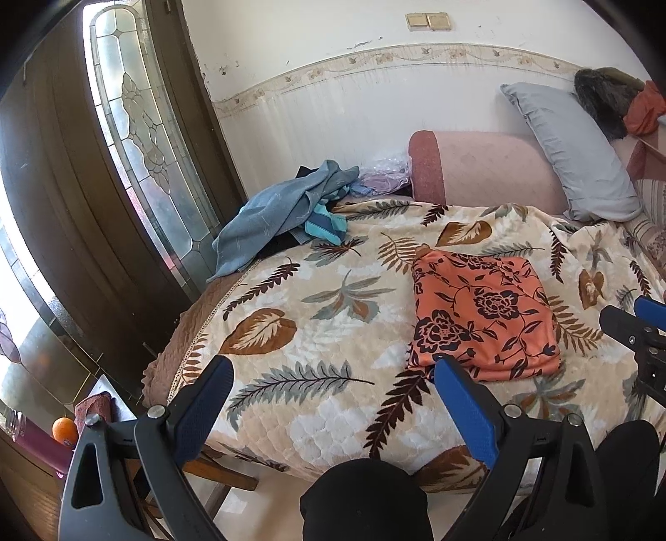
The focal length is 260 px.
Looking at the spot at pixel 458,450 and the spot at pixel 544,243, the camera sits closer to the spot at pixel 458,450.
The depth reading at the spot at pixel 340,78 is 79.7 centimeters.
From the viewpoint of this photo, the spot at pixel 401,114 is 83.9 centimeters away.
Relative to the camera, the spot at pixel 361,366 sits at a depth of 36.4 centimeters.
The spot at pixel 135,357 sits 68.6 centimeters from the camera.
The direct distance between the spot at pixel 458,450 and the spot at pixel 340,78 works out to 120.4 centimeters.
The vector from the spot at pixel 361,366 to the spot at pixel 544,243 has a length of 55.3 centimeters.
